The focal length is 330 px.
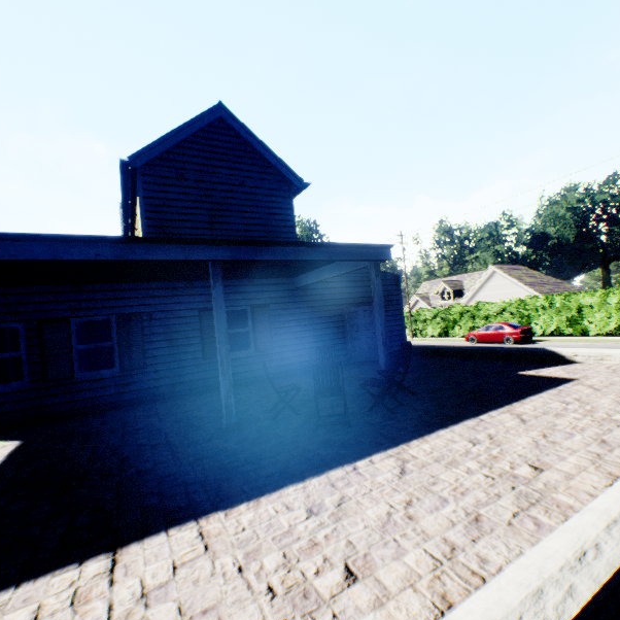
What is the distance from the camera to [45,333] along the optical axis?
870cm

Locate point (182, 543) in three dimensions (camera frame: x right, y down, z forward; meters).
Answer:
(-1.13, 2.08, 2.94)

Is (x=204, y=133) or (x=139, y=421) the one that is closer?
(x=139, y=421)

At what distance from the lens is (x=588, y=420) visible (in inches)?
186

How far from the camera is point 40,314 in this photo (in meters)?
8.70

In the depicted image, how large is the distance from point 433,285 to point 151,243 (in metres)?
52.5

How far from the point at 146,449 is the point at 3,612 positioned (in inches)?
125

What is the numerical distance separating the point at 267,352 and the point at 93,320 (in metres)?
5.28

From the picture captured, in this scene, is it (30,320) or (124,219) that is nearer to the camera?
(30,320)

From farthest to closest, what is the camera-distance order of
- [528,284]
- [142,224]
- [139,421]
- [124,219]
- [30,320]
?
1. [528,284]
2. [124,219]
3. [142,224]
4. [30,320]
5. [139,421]

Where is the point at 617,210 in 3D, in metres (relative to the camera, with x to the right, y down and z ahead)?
(70.18, -22.72, 74.52)

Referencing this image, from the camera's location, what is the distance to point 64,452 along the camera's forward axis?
5793 millimetres

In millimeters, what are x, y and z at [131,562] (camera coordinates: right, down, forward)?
(-1490, 2107, 2754)

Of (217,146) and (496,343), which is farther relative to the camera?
(496,343)

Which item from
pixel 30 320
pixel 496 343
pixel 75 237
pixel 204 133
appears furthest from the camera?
pixel 496 343

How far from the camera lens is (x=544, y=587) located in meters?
1.72

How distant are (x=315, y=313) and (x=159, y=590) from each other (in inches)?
413

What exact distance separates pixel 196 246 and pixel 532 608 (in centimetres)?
580

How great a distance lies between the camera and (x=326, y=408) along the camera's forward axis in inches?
271

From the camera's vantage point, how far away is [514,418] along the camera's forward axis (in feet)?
16.8

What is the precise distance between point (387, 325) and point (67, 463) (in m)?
11.7

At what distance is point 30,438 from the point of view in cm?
696

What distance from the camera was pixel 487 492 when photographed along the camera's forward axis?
321cm
